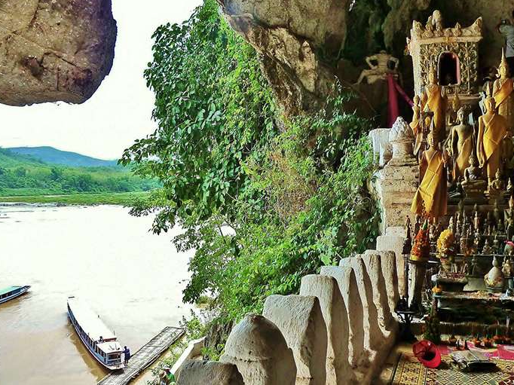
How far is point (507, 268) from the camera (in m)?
5.840
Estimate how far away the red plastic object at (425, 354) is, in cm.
444.5
